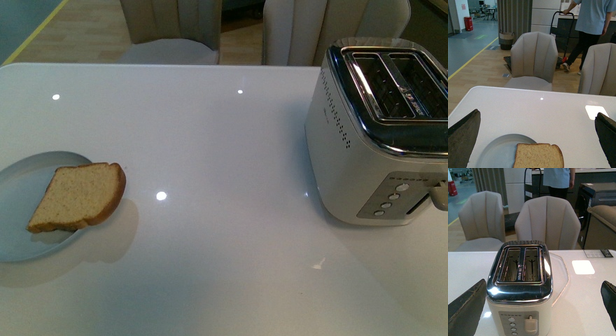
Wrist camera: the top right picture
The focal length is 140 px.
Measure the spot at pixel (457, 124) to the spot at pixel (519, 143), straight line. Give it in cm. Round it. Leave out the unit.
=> 41
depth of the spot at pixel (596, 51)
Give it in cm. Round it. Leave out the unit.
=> 111
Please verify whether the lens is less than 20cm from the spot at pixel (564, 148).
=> No
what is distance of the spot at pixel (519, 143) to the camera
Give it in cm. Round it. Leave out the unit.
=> 45
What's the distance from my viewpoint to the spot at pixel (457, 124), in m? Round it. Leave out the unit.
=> 0.08
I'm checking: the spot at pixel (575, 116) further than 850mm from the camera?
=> No
